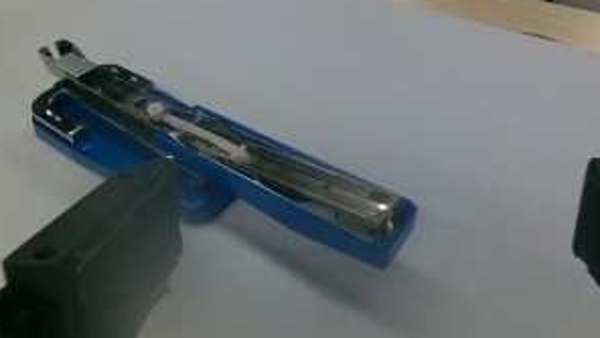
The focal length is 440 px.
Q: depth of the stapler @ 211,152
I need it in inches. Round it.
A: Relative to the camera, the stapler @ 211,152 sits at a depth of 7 in.
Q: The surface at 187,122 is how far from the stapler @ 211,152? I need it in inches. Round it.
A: The stapler @ 211,152 and the surface at 187,122 sit about 1 in from each other.
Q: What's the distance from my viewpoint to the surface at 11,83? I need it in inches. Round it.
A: Relative to the camera, the surface at 11,83 sits at a depth of 11 in.
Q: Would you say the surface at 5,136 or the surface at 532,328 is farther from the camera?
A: Looking at the surface at 5,136 and the surface at 532,328, the one further back is the surface at 5,136.
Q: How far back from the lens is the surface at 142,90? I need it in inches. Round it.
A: The distance between the lens and the surface at 142,90 is 9 in.
